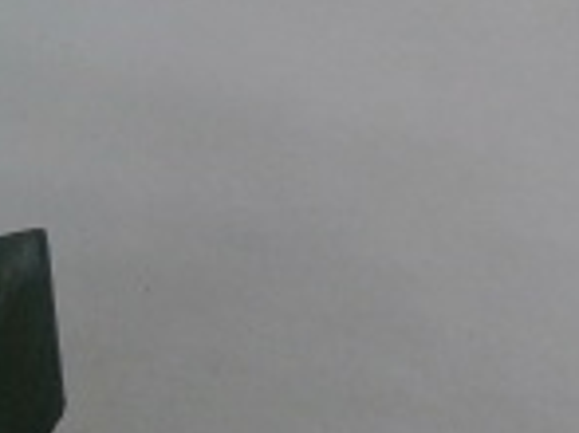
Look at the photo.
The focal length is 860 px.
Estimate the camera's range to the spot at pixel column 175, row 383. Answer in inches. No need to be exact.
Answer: 5 inches.
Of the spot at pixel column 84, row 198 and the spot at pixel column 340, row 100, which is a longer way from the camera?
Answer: The spot at pixel column 340, row 100.
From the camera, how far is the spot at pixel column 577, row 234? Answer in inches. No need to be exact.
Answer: 7 inches.
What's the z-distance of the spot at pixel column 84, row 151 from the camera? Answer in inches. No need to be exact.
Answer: 6 inches.
